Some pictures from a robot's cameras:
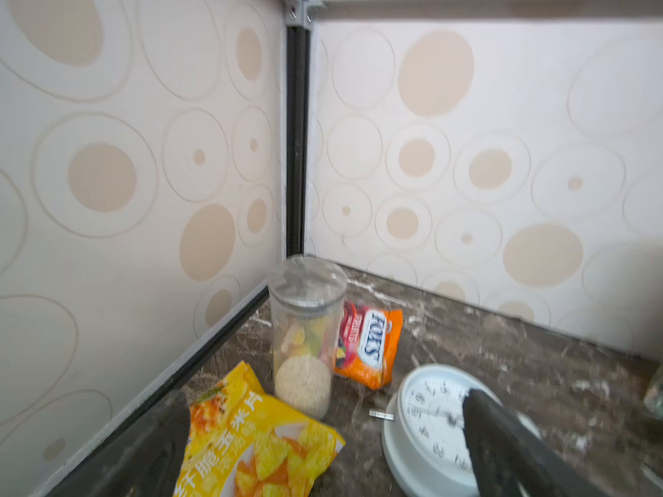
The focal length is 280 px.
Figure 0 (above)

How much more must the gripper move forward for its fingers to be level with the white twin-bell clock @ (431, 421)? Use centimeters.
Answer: 10.0 centimeters
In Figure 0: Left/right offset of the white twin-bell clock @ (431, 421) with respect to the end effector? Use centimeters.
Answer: 9.8 centimeters right
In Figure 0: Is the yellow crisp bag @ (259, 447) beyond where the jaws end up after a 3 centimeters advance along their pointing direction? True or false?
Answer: true
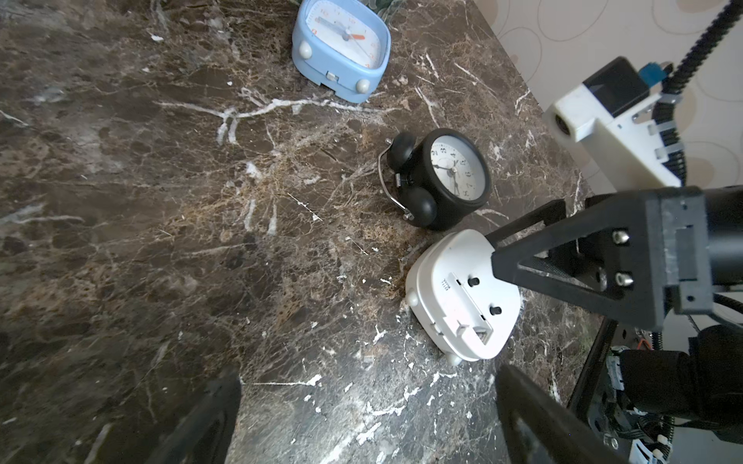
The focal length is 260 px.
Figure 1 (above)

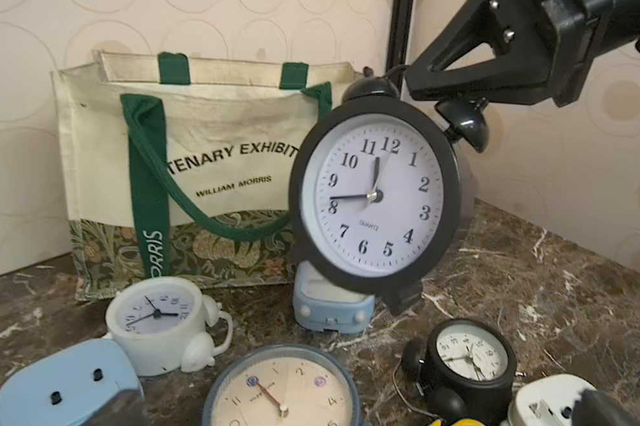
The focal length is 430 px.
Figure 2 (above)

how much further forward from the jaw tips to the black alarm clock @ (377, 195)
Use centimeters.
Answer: 14.9 centimeters
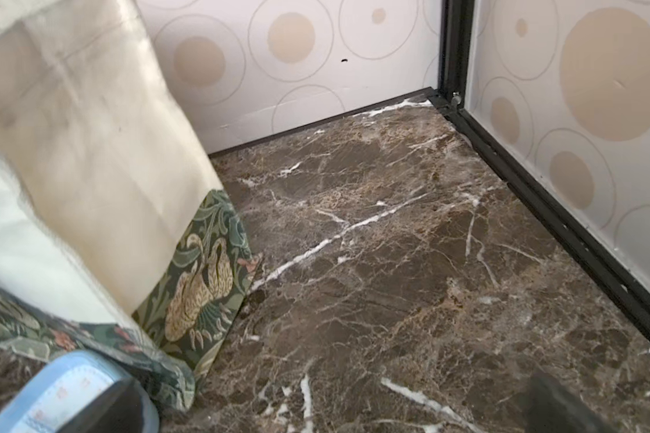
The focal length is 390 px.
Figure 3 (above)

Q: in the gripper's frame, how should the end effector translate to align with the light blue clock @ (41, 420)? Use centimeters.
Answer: 18.7 centimeters left / 15.5 centimeters down
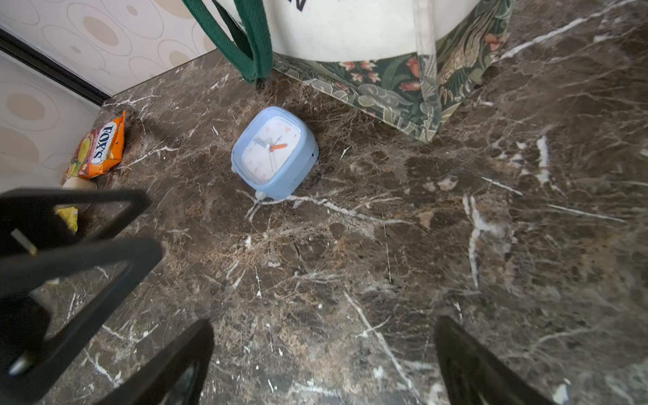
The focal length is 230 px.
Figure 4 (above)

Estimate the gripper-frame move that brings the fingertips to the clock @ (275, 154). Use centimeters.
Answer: 5.6 centimeters left / 1.6 centimeters up / 19.2 centimeters forward
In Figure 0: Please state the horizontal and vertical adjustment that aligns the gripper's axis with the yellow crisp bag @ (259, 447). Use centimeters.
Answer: 5.5 centimeters left / 15.3 centimeters down
